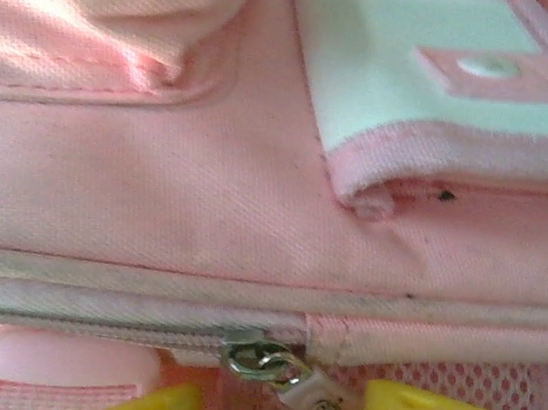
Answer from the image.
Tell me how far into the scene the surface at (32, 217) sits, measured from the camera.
7.8 centimeters
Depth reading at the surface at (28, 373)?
8.1 centimeters
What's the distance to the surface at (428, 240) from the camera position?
8.5 centimeters
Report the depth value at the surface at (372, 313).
8.2 centimeters
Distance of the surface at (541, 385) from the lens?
9.6 centimeters
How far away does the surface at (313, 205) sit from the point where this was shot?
8.5 centimeters
